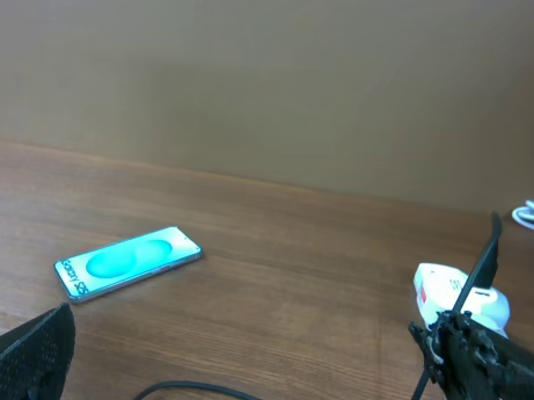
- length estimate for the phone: 141 millimetres
